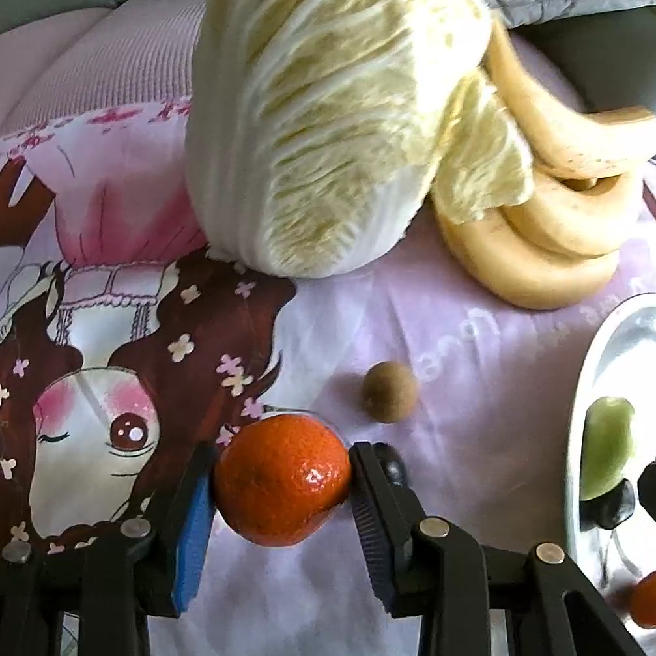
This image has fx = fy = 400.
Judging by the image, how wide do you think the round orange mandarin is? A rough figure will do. 4 centimeters
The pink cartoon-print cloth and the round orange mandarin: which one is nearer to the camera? the round orange mandarin
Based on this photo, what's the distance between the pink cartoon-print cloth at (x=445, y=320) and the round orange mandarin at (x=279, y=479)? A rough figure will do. 14 centimeters
